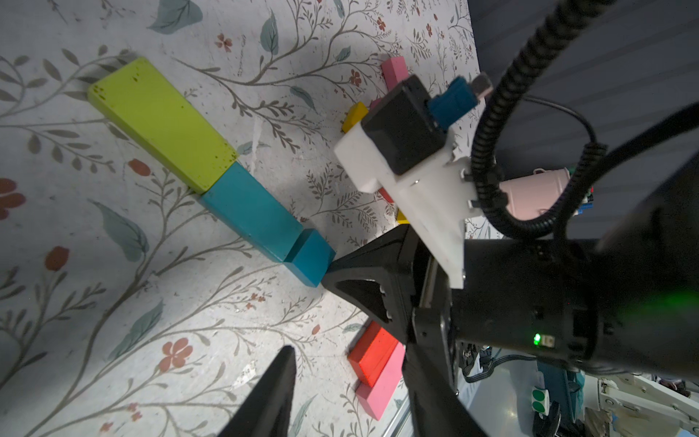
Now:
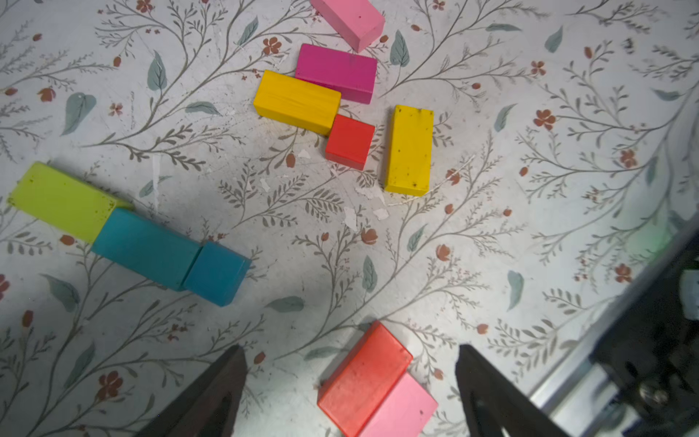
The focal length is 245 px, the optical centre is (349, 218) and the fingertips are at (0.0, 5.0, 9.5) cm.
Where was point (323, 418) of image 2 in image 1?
[347, 376]
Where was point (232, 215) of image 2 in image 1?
[312, 204]
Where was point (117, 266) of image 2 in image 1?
[205, 220]
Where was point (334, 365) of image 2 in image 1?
[357, 337]
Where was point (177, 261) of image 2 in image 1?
[287, 236]
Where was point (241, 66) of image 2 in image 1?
[335, 79]
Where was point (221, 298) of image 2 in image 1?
[315, 279]
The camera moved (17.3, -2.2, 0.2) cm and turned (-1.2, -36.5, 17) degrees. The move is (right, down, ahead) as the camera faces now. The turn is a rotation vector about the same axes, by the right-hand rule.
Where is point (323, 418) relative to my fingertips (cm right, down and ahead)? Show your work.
Same point in image 1: (347, 376)
Lens distortion: small
With the camera's turn undone = (347, 376) rotated by (1.2, 36.5, -17) degrees = (592, 382)
Parallax in x = 592 − 323 = 269 px
Pixels from centre = 592 − 349 = 243 px
Depth = (focal length × move right − pixels from centre × move ahead) / parallax = (245 × 17.3 − 243 × 0.2) / 269 = (4238.5 − 48.6) / 269 = 4189.9 / 269 = 15.6 cm
Right of the camera ≈ -1.6 cm
Down from the camera ≈ 12.0 cm
Offset = (right, down, depth) − fingertips = (-1.6, 12.0, 15.6) − (0.0, 5.0, 9.5) = (-1.6, 7.0, 6.1) cm
Between the fingers? no
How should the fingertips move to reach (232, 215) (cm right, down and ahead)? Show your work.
Same point in image 1: (312, 204)
Lens distortion: small
With the camera's turn undone = (312, 204) rotated by (1.2, 36.5, -17) degrees = (472, 184)
Parallax in x = 472 − 232 = 240 px
Pixels from centre = 472 − 349 = 123 px
Depth = (focal length × move right − pixels from centre × move ahead) / parallax = (245 × 17.3 − 123 × 0.2) / 240 = (4238.5 − 24.6) / 240 = 4213.9 / 240 = 17.6 cm
Right of the camera = (x − centre x) × depth / focal length = (232 − 349) × 17.6 / 245 = -8.4 cm
Down from the camera = (y − centre y) × depth / focal length = (215 − 218) × 17.6 / 245 = -0.2 cm
Offset = (right, down, depth) − fingertips = (-8.4, -0.2, 17.6) − (0.0, 5.0, 9.5) = (-8.4, -5.2, 8.1) cm
Between the fingers? no
